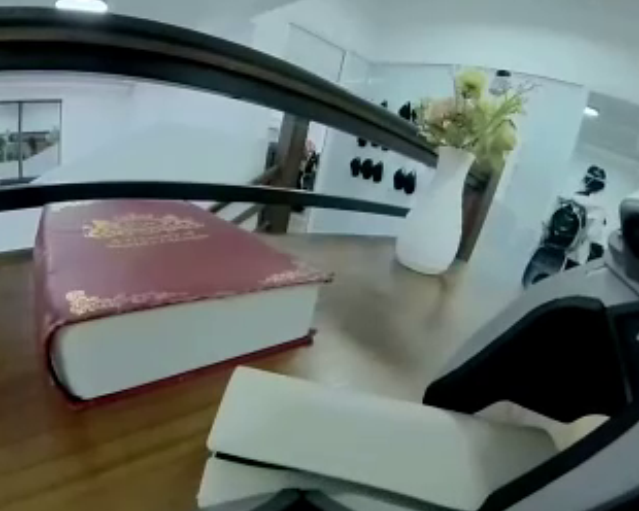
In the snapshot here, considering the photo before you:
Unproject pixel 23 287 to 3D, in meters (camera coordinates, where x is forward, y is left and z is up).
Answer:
(0.205, 0.251, -0.010)

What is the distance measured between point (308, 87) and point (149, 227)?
42.2 cm

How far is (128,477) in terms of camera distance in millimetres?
91

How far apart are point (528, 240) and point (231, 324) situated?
3.404 meters

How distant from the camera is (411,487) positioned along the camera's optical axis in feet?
0.323

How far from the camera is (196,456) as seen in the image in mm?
111

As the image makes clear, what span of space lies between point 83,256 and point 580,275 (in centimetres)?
28.2

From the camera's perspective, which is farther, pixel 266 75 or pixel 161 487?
pixel 266 75

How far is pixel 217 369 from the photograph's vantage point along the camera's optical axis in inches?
6.73

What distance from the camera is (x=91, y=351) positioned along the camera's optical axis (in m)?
0.117

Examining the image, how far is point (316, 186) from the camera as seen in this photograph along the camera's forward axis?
13.638ft

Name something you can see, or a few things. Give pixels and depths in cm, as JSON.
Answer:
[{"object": "red book", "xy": [147, 252], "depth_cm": 20.4}]

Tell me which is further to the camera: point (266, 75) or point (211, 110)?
point (211, 110)

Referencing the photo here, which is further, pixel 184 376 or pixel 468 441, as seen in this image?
pixel 184 376

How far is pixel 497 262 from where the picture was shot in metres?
3.048

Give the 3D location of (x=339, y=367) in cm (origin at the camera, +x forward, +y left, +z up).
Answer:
(20.5, -1.4, -7.7)

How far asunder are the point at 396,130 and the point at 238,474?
0.813 meters

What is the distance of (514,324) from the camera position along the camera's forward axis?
0.139 metres
